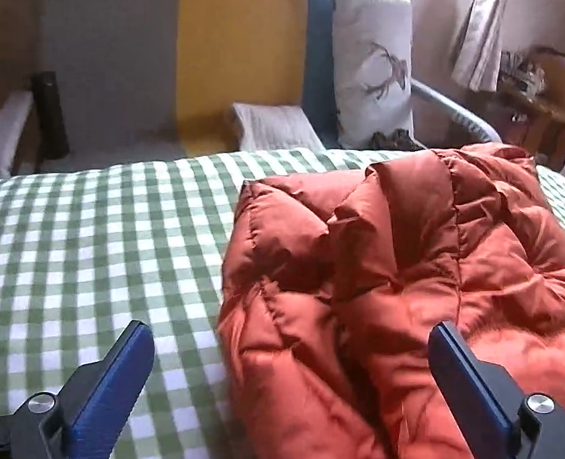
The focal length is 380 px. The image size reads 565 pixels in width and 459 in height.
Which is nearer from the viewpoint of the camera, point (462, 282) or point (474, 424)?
point (474, 424)

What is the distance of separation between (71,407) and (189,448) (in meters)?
0.16

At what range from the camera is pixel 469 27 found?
1.44 m

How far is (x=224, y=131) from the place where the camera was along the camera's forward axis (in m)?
1.02

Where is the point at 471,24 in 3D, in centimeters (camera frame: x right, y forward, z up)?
(87.2, 142.2, 95.1)

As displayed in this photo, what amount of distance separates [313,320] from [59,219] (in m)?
0.30

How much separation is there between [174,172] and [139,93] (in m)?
0.60

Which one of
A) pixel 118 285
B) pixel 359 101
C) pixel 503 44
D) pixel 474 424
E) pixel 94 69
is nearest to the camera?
pixel 474 424

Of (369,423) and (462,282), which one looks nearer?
(369,423)

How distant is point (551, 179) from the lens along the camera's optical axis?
0.64 m

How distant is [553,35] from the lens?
1.76 m

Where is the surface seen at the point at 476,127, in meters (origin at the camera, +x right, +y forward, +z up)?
(0.562, 0.973, 0.295)

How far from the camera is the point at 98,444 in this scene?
0.07 metres

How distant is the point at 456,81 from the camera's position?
5.181 feet

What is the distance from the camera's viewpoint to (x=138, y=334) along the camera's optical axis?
0.340 ft

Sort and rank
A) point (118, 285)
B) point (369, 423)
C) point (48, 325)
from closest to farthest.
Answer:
1. point (369, 423)
2. point (48, 325)
3. point (118, 285)

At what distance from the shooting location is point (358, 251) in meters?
0.14

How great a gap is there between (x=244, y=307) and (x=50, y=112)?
86.5 centimetres

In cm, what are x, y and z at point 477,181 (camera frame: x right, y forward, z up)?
(9.7, 17.1, 2.4)

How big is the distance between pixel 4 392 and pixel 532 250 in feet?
1.12

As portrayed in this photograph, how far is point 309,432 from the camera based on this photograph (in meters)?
0.12

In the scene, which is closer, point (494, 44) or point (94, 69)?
point (94, 69)

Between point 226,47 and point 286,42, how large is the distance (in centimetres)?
17.8
